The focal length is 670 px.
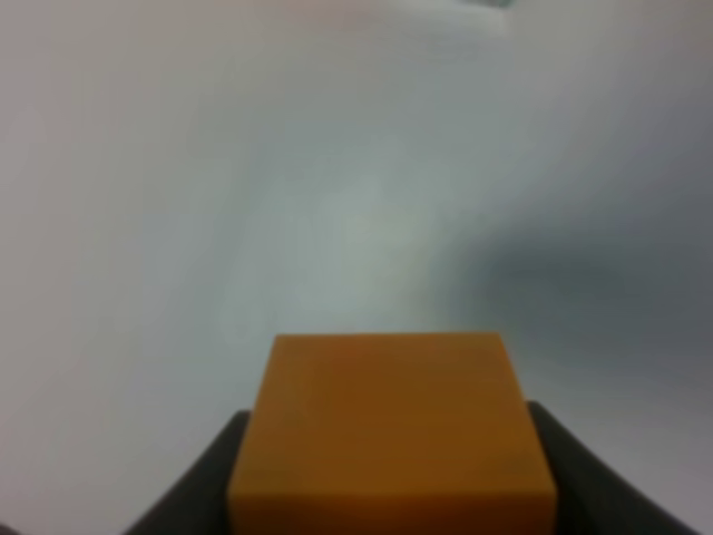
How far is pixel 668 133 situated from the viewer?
220 millimetres

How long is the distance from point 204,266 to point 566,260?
138mm

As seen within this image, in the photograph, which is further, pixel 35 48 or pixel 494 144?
pixel 35 48

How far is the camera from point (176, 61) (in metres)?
0.264

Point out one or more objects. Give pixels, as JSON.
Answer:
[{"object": "orange cube", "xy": [390, 429]}]

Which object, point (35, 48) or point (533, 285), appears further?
point (35, 48)

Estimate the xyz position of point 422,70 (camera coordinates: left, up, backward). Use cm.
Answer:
(-2.4, 7.2, -24.0)

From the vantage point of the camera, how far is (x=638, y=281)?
227 mm

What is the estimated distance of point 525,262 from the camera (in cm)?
23.7

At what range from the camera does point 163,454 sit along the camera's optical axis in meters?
0.280

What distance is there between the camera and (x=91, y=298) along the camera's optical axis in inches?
11.16

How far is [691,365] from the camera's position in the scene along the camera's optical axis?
22.5cm

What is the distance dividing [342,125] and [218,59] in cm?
5.6

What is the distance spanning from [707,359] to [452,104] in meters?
0.121

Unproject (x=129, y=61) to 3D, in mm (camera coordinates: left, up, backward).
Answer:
(89, 83, -269)

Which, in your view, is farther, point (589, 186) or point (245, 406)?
point (245, 406)

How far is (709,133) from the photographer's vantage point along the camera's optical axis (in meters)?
0.217

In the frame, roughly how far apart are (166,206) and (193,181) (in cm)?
1.6
